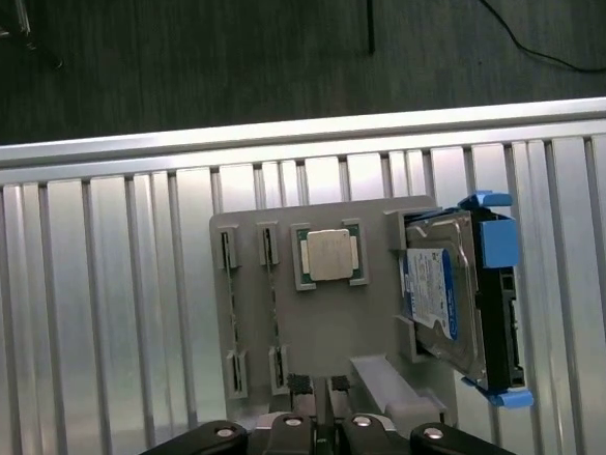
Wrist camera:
Estimate the camera's range to the grey holder near (322, 336). Report lengths in cm. ~37 cm
What distance separates the grey holder near (322, 336) from the hard drive near (439, 293) in cm? ~13 cm
In the actual world, the slatted aluminium table near (93, 293) is how far from the blue bracket near (500, 245) in cm? ~34 cm
How far is the spot at (234, 313) away from the square silver CPU near (328, 256) in cm? ~10 cm
